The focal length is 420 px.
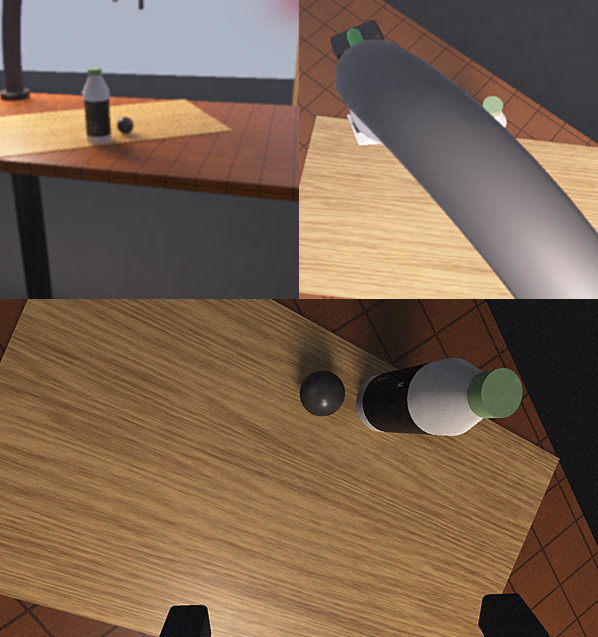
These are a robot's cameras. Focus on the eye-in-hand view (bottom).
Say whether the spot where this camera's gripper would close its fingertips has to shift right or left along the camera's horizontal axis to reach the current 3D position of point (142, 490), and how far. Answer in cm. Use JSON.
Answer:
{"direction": "left", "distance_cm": 14.4}

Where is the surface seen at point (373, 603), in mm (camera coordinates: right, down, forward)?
(76, 138, 425)

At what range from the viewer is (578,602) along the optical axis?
504 millimetres

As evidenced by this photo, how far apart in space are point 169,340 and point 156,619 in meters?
0.241

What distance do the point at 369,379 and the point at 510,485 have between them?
20.3 centimetres

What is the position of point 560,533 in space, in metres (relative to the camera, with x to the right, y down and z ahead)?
(0.304, 0.076, 0.485)

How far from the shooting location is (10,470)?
32.6cm

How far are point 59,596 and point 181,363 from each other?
0.218 meters

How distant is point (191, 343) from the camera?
351mm

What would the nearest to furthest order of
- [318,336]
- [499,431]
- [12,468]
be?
[12,468]
[318,336]
[499,431]

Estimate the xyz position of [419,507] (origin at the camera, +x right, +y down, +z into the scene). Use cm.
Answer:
(12.3, 4.0, 42.7)

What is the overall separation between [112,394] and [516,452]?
40.6 cm

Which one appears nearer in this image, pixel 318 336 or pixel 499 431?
pixel 318 336

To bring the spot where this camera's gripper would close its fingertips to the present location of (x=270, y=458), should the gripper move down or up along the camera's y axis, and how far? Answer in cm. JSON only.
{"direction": "up", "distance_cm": 4.7}

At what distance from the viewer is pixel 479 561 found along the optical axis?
1.493 ft

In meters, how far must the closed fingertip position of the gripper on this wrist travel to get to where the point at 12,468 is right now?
0.322

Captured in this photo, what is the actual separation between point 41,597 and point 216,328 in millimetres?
265

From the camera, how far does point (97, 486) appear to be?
1.127ft

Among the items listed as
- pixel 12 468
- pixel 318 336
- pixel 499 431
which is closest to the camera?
pixel 12 468

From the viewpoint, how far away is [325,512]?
0.400m

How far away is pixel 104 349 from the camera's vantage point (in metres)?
0.334

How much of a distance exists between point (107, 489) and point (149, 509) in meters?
0.038

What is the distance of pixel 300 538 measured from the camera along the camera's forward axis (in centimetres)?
39.6

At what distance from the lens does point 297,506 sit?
0.392m

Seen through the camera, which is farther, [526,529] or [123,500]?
[526,529]

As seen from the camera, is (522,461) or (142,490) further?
(522,461)

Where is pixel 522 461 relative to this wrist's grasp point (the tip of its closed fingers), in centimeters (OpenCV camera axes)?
(23.3, -4.6, 34.8)
